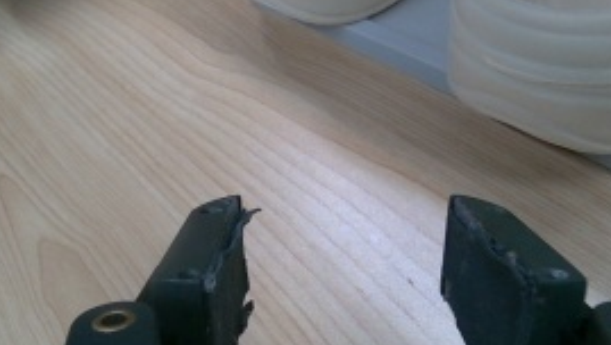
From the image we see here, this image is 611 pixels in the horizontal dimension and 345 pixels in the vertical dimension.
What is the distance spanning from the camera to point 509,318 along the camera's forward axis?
2.94 inches

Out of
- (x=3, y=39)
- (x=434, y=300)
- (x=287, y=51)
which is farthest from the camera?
(x=3, y=39)

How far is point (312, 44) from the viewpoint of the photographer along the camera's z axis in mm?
247

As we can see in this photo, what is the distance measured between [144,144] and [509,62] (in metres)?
0.170

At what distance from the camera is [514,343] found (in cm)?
7.3

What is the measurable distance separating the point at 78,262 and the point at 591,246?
7.86 inches

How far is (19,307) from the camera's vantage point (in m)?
0.208

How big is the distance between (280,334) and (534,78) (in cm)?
11.4

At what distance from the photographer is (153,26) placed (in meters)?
0.292

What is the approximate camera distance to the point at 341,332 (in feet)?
0.538

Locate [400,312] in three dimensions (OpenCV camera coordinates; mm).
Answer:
(32, 47, 162)

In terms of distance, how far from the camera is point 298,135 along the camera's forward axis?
0.713 feet

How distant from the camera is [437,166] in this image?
0.621 ft

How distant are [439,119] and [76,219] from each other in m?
0.168

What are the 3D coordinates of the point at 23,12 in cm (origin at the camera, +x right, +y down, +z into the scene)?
(-19.3, -11.0, 34.6)

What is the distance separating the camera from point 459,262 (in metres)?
0.094

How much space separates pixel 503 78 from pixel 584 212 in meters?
0.057

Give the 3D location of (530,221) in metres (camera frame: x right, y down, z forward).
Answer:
(0.077, 0.017, 0.167)

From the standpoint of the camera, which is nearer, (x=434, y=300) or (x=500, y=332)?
(x=500, y=332)

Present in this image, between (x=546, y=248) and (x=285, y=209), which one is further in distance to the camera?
(x=285, y=209)

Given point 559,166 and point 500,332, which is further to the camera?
point 559,166

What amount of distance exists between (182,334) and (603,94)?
12.4 centimetres

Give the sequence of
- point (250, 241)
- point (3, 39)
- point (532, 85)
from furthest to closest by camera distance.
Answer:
point (3, 39), point (250, 241), point (532, 85)
